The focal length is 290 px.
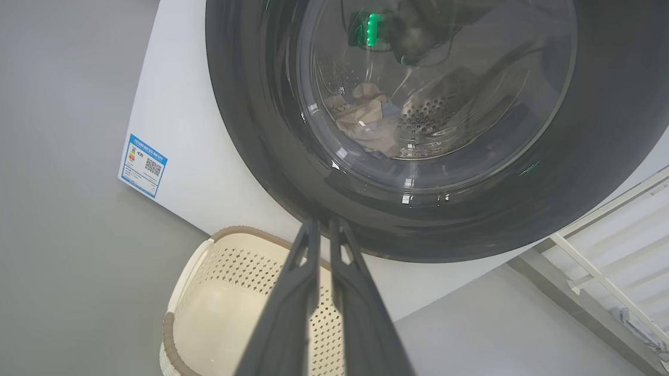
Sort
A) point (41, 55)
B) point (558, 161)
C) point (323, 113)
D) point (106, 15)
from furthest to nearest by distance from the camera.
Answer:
point (106, 15) > point (41, 55) > point (323, 113) > point (558, 161)

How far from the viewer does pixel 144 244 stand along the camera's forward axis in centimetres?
49.7

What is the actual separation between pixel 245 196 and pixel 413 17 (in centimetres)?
35.1

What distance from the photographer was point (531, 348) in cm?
105.4

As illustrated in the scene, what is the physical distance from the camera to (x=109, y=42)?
2.568 ft

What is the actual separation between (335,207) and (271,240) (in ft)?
0.48

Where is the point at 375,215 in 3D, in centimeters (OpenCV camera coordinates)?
(5.7, 4.0, 40.8)

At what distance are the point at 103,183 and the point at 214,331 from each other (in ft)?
1.12

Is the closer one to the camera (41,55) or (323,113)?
(323,113)

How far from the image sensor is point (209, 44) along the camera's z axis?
0.34m

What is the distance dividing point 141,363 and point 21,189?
338 mm

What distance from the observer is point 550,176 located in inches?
13.39

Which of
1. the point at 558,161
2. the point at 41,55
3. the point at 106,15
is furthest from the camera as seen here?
the point at 106,15

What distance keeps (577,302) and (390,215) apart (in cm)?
159.8

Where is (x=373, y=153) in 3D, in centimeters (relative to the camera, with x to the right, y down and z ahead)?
(6.2, -5.5, 47.1)

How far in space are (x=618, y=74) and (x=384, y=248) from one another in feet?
1.07

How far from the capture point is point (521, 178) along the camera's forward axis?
0.35 meters

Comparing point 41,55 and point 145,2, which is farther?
point 145,2

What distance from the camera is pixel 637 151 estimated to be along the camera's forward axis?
302 mm

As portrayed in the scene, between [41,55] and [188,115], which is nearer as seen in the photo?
[188,115]

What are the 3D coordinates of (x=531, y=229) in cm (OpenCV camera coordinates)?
(25.4, 5.4, 37.1)

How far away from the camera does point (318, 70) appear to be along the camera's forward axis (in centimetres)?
38.5

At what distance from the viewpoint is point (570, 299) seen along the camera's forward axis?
1.39 meters
